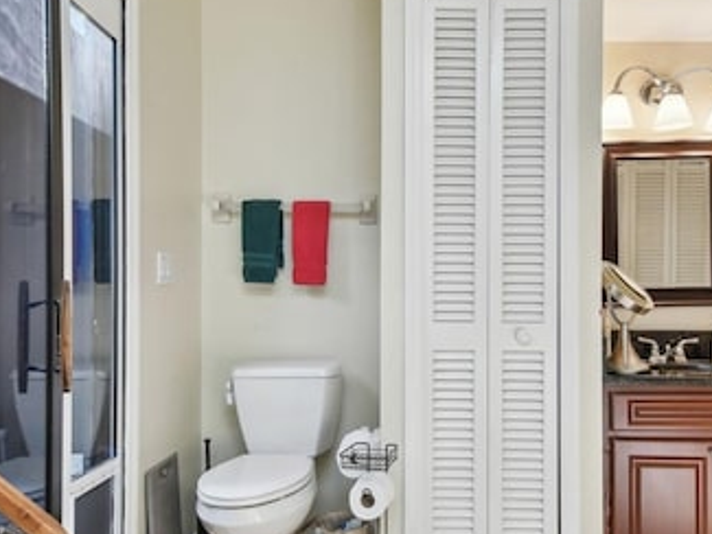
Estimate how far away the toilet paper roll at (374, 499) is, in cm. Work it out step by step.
Edge pixels: (371, 472), (371, 520)
Physical span ≈ 15.7 cm
Span in pixels = 520 − 472 = 48 px
Focal length ≈ 690 px
Distance from the camera = focal length × physical span ÷ span in pixels = 690 × 15.7 ÷ 48 = 225.7 cm
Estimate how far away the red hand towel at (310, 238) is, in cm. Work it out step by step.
Edge pixels: (311, 200), (309, 287)
Physical span ≈ 37.1 cm
Span in pixels = √((311 − 309)² + (287 − 200)²) = 87 px
Distance from the camera = focal length × physical span ÷ span in pixels = 690 × 37.1 ÷ 87 = 294.2 cm
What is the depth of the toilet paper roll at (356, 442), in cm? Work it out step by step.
Edge pixels: (365, 426), (348, 478)
Physical span ≈ 18.9 cm
Span in pixels = √((365 − 348)² + (478 − 426)²) = 55 px
Distance from the camera = focal length × physical span ÷ span in pixels = 690 × 18.9 ÷ 55 = 237.1 cm
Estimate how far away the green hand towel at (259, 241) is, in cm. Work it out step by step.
Edge pixels: (262, 199), (262, 284)
Physical span ≈ 36.2 cm
Span in pixels = 284 − 199 = 85 px
Distance from the camera = focal length × physical span ÷ span in pixels = 690 × 36.2 ÷ 85 = 293.9 cm
